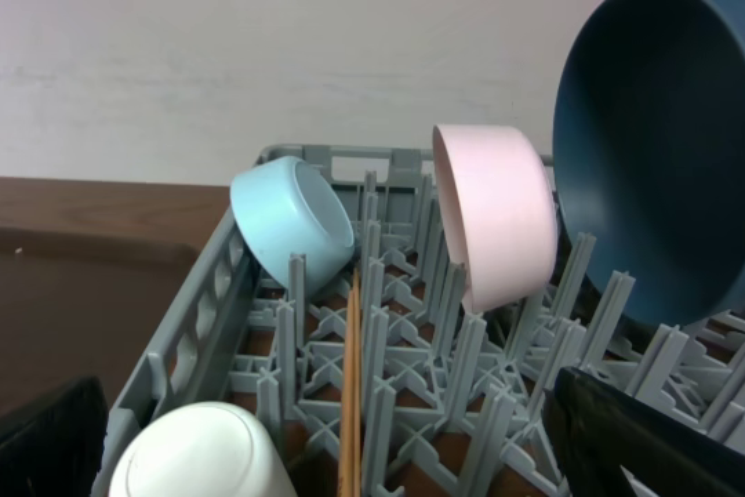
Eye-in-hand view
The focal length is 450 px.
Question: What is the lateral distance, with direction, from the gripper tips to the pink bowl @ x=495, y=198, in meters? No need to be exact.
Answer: right 0.09 meters

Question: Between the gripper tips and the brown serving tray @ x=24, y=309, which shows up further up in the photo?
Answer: the brown serving tray @ x=24, y=309

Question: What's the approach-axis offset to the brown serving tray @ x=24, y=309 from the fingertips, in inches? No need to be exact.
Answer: 10 inches

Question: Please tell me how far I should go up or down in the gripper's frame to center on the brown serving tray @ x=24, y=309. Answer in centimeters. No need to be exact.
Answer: down 14 centimeters

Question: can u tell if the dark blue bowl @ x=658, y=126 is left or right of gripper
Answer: right

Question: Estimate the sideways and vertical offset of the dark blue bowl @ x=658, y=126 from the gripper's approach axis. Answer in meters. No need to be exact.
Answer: right 0.23 meters, up 0.02 meters

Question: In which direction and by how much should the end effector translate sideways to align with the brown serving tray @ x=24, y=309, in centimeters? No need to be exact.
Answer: left 26 centimeters

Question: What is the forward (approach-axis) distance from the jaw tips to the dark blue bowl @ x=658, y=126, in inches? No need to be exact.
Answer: 9 inches

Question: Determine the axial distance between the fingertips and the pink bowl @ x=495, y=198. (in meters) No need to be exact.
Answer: 0.14 meters

